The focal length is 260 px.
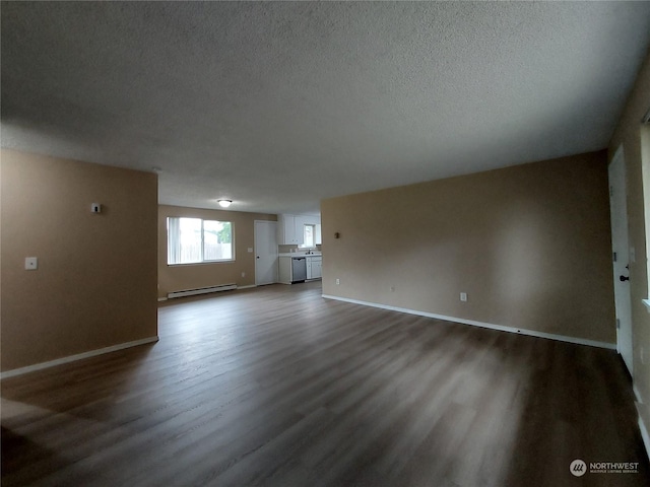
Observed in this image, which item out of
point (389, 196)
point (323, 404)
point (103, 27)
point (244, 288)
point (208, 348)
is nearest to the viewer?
point (103, 27)

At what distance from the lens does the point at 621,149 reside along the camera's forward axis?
2.24 m

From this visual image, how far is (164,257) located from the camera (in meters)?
6.21

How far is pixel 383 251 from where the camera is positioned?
4926 mm

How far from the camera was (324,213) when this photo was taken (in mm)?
5992

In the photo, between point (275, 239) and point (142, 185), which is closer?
point (142, 185)

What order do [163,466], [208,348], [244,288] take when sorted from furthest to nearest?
1. [244,288]
2. [208,348]
3. [163,466]

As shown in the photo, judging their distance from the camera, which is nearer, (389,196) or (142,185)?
(142,185)

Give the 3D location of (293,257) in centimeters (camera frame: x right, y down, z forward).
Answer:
(-103, 44, 832)

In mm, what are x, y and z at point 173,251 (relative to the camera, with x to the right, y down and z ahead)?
(-3771, 189, 6406)

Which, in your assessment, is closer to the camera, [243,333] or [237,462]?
[237,462]

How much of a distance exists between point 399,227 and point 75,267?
460cm

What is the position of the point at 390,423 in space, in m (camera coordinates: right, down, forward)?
(0.45, 1.23, 1.76)

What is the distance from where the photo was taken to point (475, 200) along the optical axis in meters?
3.83

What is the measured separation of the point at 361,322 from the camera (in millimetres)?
4090

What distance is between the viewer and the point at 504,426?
1.71 m

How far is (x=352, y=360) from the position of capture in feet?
8.97

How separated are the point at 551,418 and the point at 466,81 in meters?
2.35

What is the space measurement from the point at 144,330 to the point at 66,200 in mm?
1803

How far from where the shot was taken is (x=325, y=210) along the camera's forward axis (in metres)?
5.96

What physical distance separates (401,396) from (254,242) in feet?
21.8

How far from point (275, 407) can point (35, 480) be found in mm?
1303

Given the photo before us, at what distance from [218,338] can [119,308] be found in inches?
49.9
